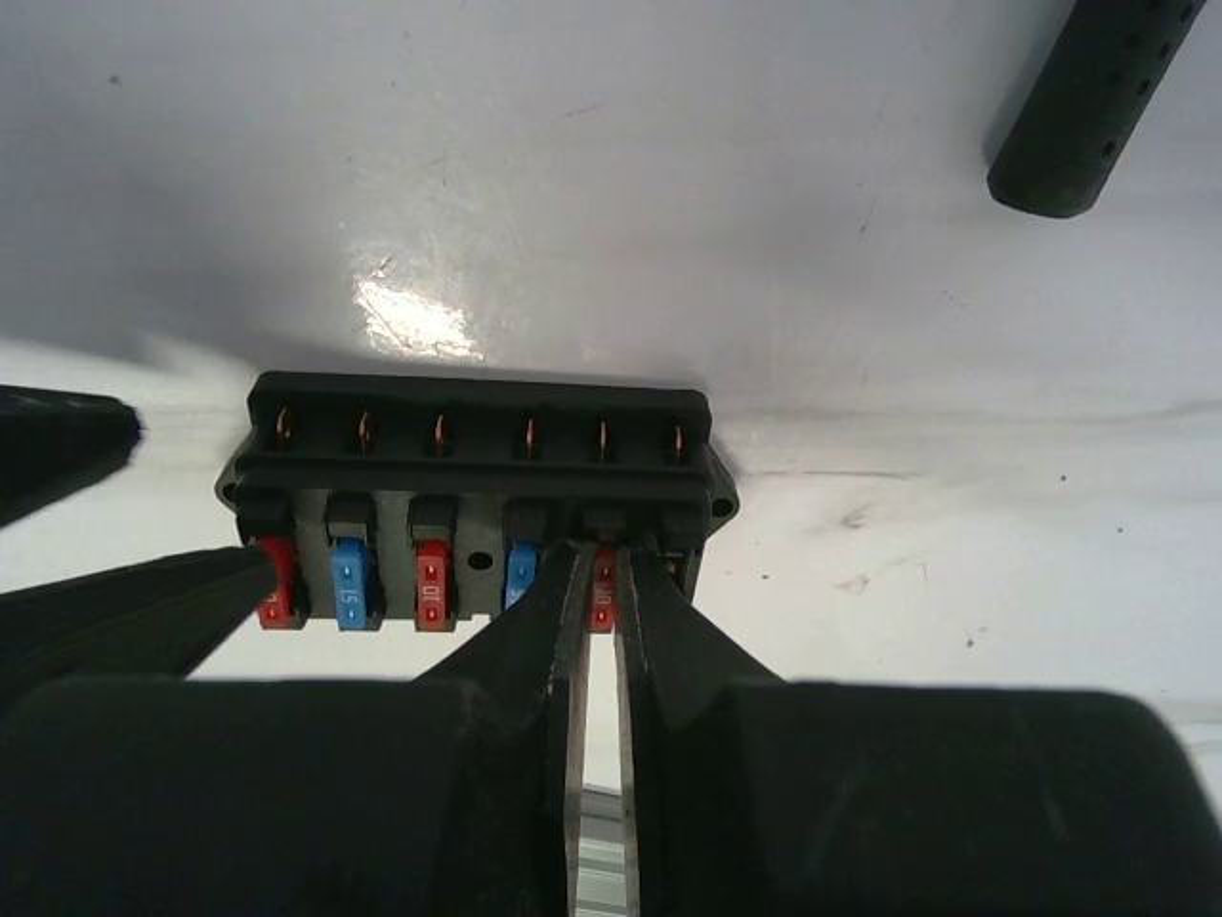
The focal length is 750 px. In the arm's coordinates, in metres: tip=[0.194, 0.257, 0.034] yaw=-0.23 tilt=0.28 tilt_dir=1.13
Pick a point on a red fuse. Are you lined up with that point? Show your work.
Red fuse: at (434, 553)
Spot straight below the gripper: (587, 554)
Offset right in the image ≈ -0.028 m
Offset up in the image ≈ 0.007 m
Image right, in the arm's axes = (cos(yaw), sin(yaw)) = (cos(-0.23), sin(-0.23)) = (0.974, -0.228)
Image up, in the arm's axes = (-sin(yaw), cos(yaw)) = (0.228, 0.974)
Move = offset right × image right + offset up × image up = -0.028 × (0.974, -0.228) + 0.007 × (0.228, 0.974) = (-0.026, 0.013) m
Goal = tip + move = (0.194, 0.257) + (-0.026, 0.013) = (0.168, 0.270) m
Distance to move = √((-0.026)² + 0.013²) = 0.029 m
Lined up (within 0.02 m)? 0.029 ≥ 0.02, so no
